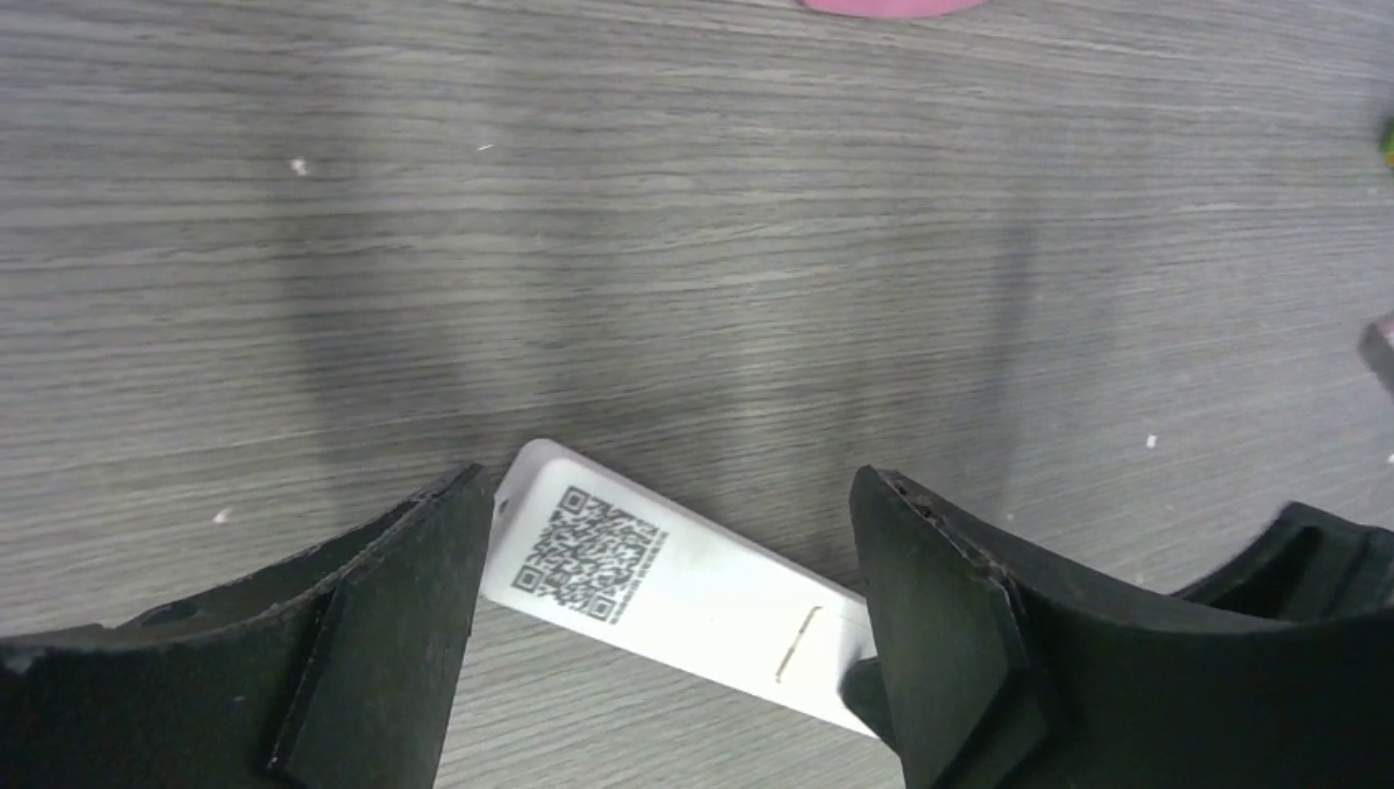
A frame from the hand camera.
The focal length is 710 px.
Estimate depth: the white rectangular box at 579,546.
15.8 cm.
